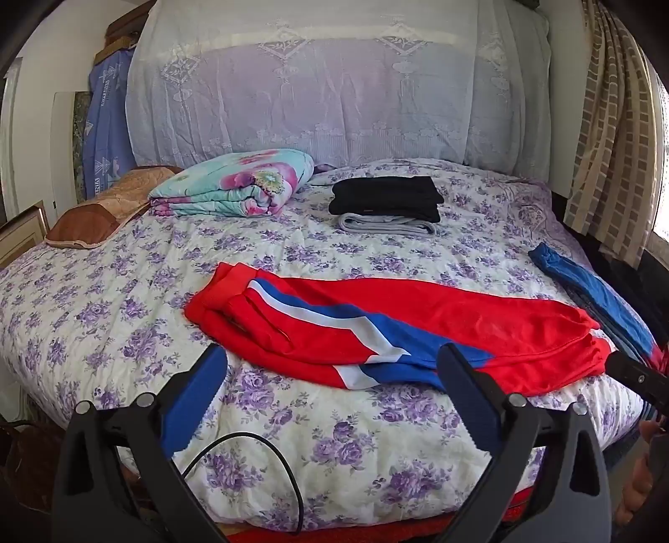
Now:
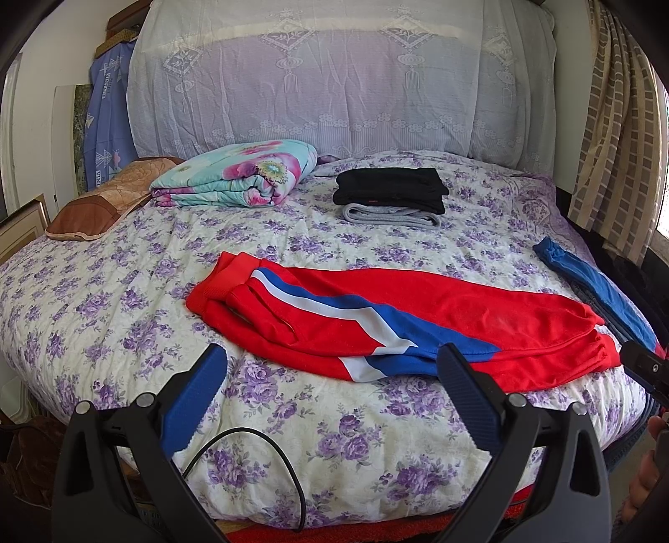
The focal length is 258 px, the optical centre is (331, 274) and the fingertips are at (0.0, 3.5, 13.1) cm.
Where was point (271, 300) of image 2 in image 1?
[267, 310]
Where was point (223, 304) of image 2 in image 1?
[221, 314]
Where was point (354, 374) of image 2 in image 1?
[348, 382]
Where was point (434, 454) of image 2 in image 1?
[427, 458]
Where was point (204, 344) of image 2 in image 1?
[203, 348]
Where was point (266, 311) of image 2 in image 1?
[263, 321]
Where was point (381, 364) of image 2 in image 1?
[375, 371]
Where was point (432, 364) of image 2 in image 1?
[425, 371]
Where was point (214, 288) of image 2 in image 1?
[212, 298]
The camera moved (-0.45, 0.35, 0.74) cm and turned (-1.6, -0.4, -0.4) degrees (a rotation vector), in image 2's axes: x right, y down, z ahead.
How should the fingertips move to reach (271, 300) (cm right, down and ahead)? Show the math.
Match in image 1: (267, 310)
Lens distortion: small
Corrected for the turn = (267, 310) rotated by (1.6, 0.4, 0.4) degrees = (269, 302)
Shift in x = 269 − 271 = -2 px, too small to triangulate
Depth ≈ 30.5 cm
Right of the camera = (x − centre x) × depth / focal length = (271 − 331) × 30.5 / 258 = -7.1 cm
Down from the camera = (y − centre y) × depth / focal length = (300 − 274) × 30.5 / 258 = 3.1 cm
From the fingertips = (right, down, depth) − fingertips = (-7.1, 3.1, 30.5) − (0.0, 3.5, 13.1) = (-7.1, -0.4, 17.4) cm
Is that point where the fingertips would close? no
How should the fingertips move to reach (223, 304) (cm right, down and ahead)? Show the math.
Match in image 1: (221, 314)
Lens distortion: small
Corrected for the turn = (221, 314) rotated by (1.6, 0.4, 0.4) degrees = (223, 306)
Shift in y = 306 − 304 = 2 px, too small to triangulate
Depth ≈ 27.1 cm
Right of the camera ≈ -12.1 cm
Down from the camera ≈ 3.4 cm
From the fingertips = (right, down, depth) − fingertips = (-12.1, 3.4, 27.1) − (0.0, 3.5, 13.1) = (-12.1, -0.1, 14.0) cm
Is that point where the fingertips would close? no
